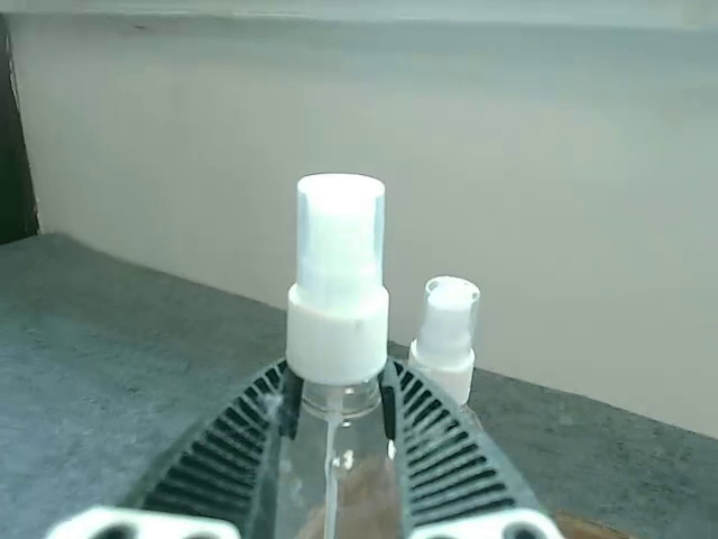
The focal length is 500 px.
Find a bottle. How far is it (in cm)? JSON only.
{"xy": [442, 353], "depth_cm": 16.0}
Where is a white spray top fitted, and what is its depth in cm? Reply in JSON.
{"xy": [338, 313], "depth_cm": 10.5}
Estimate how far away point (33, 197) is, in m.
0.603
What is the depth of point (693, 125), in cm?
28.2
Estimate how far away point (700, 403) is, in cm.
32.3
